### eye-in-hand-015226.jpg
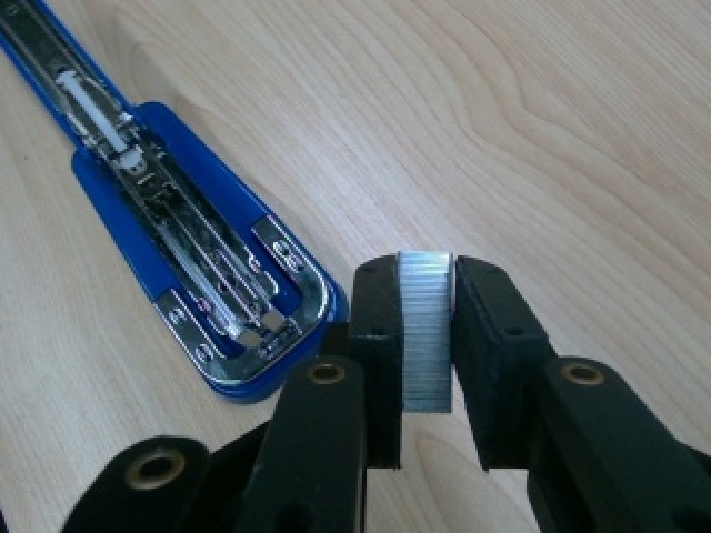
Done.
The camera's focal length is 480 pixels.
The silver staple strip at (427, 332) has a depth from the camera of 3.8 inches.
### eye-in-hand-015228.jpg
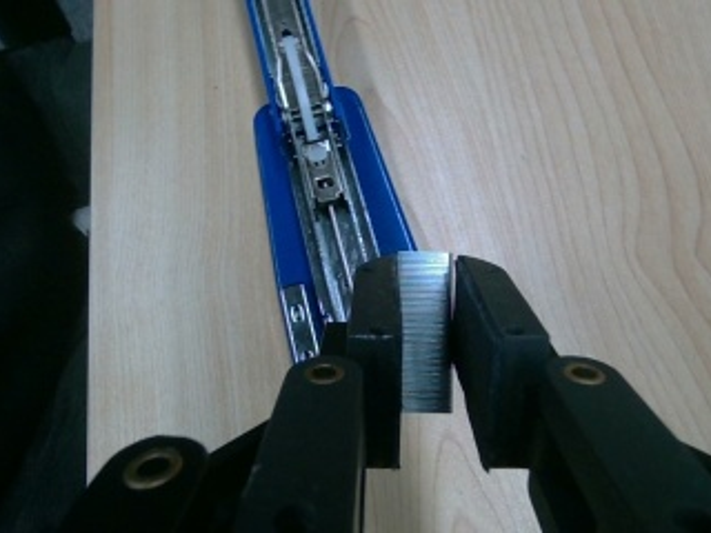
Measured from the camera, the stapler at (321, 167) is 7.0 inches away.
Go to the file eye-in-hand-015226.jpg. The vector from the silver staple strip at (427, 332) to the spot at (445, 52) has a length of 6.6 inches.
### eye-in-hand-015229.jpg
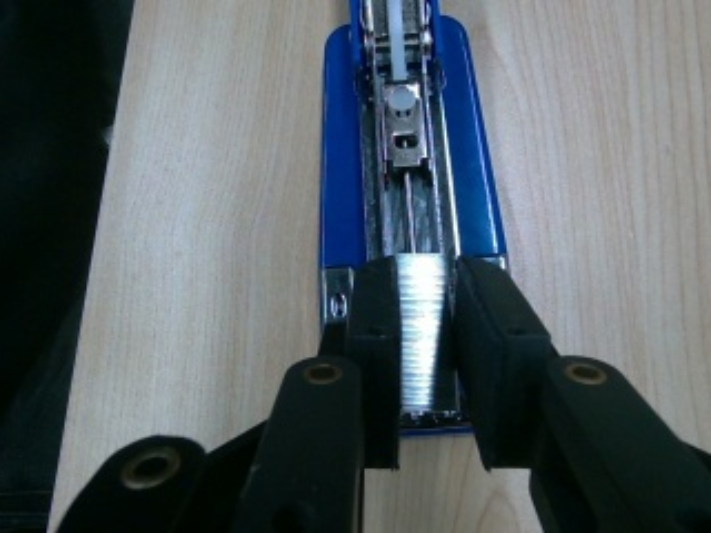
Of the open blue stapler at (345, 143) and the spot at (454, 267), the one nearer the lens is the spot at (454, 267).
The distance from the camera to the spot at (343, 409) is 2.4 inches.
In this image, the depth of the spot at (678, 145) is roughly 6.0 inches.
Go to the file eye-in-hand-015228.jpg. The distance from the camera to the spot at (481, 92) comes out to 8.6 inches.
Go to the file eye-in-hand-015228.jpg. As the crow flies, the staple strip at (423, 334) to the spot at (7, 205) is 10.3 inches.
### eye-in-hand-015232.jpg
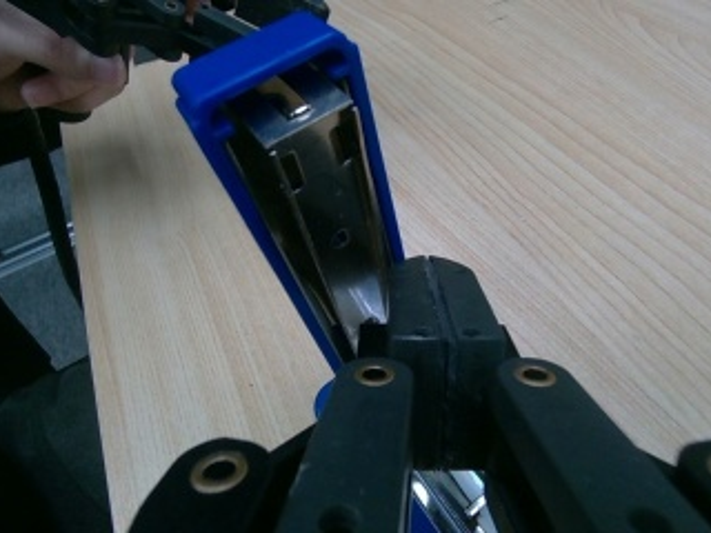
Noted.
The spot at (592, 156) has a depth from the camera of 9.1 inches.
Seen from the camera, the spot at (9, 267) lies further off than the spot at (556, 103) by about 39.0 inches.
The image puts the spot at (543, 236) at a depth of 8.1 inches.
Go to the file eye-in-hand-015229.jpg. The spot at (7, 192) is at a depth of 8.4 inches.
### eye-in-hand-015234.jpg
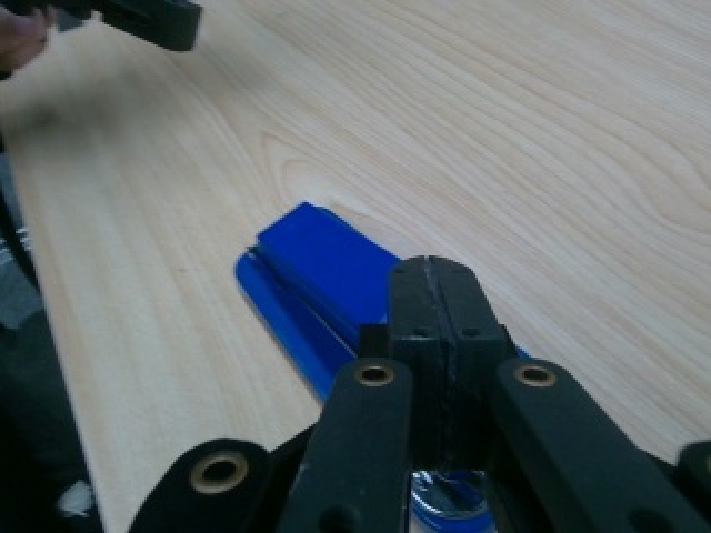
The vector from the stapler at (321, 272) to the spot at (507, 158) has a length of 4.1 inches.
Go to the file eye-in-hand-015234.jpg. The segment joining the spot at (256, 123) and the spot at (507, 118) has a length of 5.3 inches.
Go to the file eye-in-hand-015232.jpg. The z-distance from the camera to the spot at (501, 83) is 11.1 inches.
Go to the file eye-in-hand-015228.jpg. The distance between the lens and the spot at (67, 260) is 11.4 inches.
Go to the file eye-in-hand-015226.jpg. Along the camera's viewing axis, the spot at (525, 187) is 7.5 inches out.
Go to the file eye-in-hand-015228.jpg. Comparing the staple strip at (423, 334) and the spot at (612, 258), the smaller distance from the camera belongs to the staple strip at (423, 334).
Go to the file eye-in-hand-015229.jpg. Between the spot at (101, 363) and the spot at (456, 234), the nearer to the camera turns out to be the spot at (456, 234).
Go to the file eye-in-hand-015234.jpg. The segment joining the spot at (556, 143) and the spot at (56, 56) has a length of 14.3 inches.
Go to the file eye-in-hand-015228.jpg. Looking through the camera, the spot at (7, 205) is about 10.3 inches away.
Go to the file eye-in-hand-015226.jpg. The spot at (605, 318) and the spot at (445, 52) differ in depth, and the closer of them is the spot at (605, 318).
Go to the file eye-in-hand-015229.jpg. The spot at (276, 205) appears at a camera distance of 6.4 inches.
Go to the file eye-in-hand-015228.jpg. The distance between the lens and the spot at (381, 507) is 6.8 inches.
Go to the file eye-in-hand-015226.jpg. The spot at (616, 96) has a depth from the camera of 7.9 inches.
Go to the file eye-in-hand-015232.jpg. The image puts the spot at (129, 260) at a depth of 9.6 inches.
